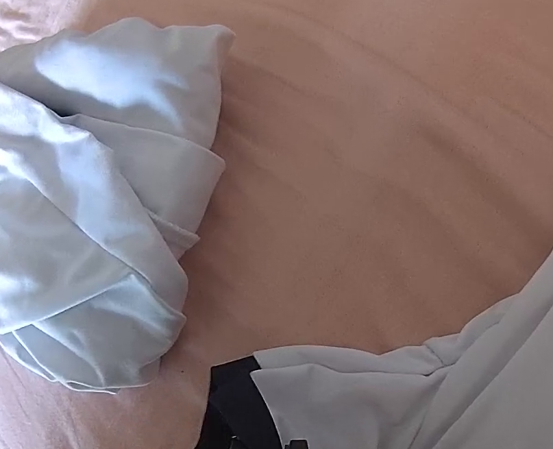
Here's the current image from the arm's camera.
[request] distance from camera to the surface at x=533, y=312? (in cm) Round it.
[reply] approx. 12 cm
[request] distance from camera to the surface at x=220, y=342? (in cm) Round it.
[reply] approx. 17 cm
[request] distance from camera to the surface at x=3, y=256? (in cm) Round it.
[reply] approx. 16 cm
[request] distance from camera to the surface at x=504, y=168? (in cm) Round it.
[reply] approx. 14 cm
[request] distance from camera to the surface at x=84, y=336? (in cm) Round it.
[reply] approx. 15 cm
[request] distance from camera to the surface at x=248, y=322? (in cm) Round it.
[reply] approx. 16 cm
